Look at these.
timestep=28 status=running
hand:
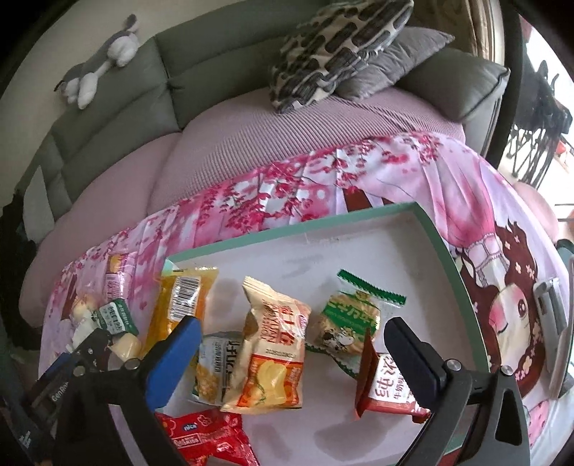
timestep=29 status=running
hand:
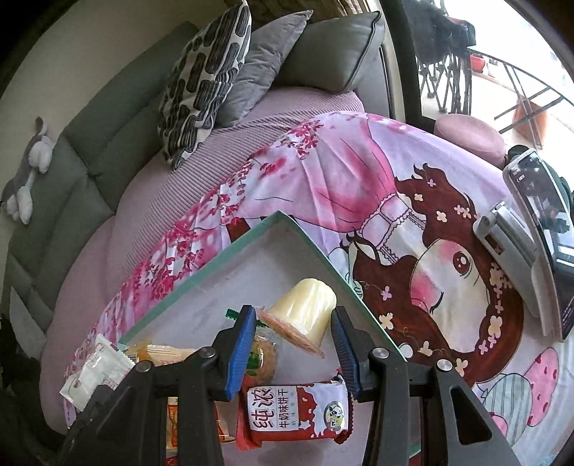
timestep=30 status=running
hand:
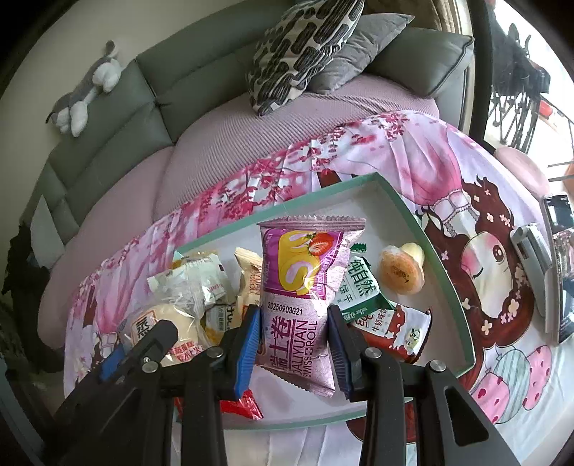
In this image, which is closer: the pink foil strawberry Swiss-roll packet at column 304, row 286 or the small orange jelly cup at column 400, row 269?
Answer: pink foil strawberry Swiss-roll packet
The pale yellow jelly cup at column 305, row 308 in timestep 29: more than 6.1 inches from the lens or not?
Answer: no
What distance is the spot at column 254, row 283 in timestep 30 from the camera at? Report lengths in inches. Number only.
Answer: 7.6
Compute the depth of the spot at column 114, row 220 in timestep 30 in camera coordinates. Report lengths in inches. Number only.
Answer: 21.5
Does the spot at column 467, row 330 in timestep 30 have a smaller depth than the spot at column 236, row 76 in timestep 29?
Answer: yes
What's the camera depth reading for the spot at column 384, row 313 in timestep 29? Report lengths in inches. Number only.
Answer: 6.2
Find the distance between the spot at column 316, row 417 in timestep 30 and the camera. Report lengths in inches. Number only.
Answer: 6.2
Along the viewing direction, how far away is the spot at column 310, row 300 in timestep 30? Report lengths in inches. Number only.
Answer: 4.2
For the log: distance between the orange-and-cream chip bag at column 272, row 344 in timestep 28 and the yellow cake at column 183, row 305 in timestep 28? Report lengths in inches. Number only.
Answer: 3.6
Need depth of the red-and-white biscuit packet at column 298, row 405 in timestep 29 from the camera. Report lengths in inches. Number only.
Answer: 4.5
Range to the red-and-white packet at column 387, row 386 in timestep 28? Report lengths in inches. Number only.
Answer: 4.3
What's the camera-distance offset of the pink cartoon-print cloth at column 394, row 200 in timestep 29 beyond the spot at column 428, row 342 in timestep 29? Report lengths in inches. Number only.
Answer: 2.7
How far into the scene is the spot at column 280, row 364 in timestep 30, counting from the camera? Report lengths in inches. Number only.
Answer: 4.4
